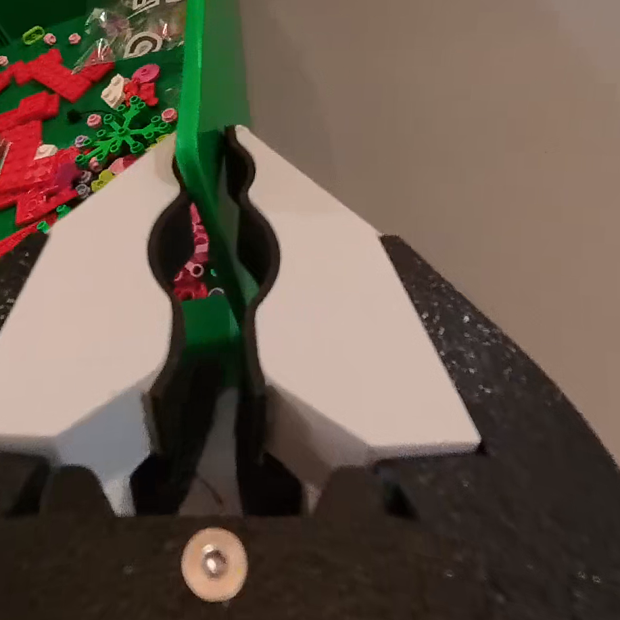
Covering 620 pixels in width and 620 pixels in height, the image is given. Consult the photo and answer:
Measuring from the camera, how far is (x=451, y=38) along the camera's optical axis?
236mm

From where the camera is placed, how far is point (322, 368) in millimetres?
78

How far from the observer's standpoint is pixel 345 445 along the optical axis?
7.1cm

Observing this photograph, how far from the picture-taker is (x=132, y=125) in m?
0.241

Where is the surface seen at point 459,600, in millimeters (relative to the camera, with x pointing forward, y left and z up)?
(58, -12, -24)

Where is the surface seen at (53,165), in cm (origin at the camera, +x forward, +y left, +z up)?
(23.5, 12.2, 6.9)

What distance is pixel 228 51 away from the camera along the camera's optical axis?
0.169 metres

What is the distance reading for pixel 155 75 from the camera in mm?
257

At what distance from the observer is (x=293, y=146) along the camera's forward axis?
22.7cm

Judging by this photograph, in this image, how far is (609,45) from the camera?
216 millimetres

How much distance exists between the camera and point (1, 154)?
0.254 metres

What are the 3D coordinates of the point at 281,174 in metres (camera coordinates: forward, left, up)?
(0.110, 0.006, 0.029)
